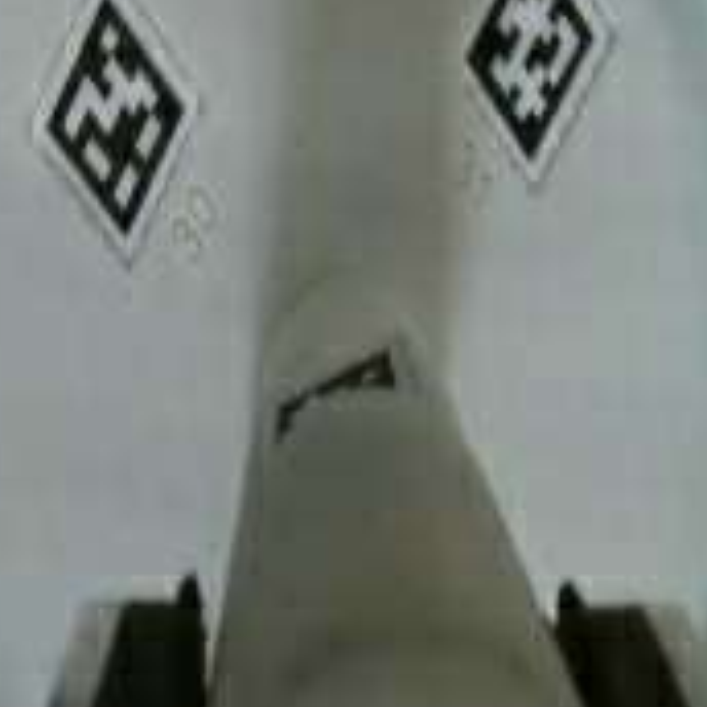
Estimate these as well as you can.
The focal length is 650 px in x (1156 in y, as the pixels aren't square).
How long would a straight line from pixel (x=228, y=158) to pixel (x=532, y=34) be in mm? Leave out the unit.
67
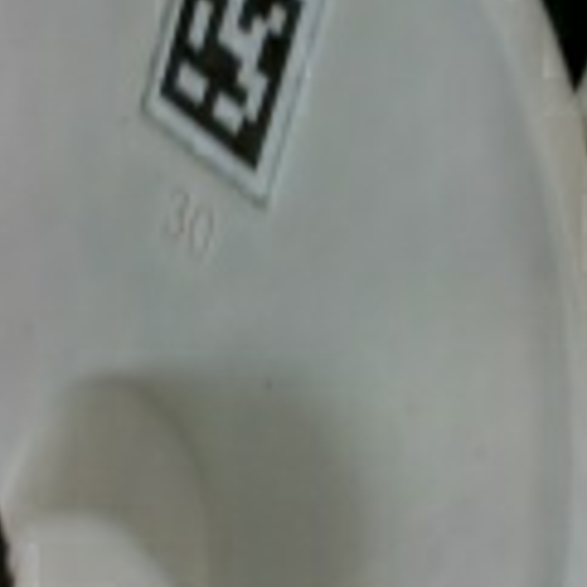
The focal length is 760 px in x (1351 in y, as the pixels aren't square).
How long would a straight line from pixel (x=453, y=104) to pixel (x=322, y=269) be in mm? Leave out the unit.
30
